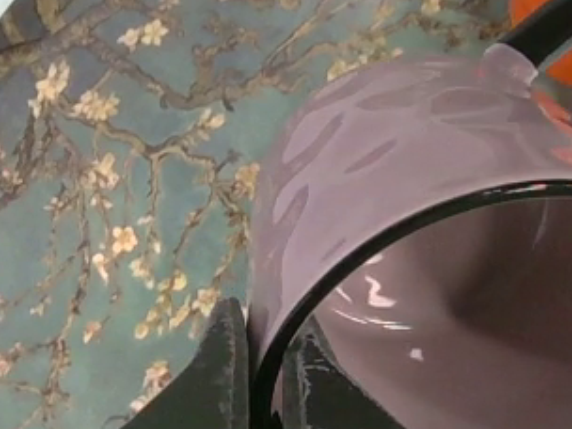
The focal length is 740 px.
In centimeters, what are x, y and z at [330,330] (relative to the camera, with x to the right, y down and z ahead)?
(1.2, 3.0, 19.3)

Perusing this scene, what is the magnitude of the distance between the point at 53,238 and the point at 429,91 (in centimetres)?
29.9

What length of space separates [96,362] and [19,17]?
0.658 ft

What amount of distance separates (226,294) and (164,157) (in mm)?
81

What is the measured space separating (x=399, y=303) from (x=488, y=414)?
3.8 cm

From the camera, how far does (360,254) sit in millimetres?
110

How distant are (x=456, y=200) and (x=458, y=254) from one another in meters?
0.086

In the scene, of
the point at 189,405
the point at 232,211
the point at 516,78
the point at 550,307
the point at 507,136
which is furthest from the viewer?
the point at 232,211

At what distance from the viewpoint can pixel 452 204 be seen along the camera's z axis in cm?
10.9

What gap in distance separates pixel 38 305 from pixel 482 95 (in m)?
0.315

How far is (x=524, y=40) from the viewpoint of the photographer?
0.151m

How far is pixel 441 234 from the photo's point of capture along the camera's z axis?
0.626ft

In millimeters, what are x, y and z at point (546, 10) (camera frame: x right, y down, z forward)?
(52, -41, 147)

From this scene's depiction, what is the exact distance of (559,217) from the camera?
0.174 metres

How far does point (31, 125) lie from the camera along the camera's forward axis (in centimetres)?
41.4

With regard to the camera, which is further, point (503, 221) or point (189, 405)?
point (503, 221)

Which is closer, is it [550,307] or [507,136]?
[507,136]

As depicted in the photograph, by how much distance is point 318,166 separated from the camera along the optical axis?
14.0cm

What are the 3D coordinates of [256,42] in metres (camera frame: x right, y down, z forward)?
(-0.015, -0.090, 0.385)

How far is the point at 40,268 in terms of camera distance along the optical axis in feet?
1.302

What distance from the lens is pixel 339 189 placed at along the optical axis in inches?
5.00

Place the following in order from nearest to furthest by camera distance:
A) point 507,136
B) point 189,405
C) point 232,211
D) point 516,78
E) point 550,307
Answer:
point 189,405, point 507,136, point 516,78, point 550,307, point 232,211

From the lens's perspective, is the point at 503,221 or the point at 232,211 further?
the point at 232,211
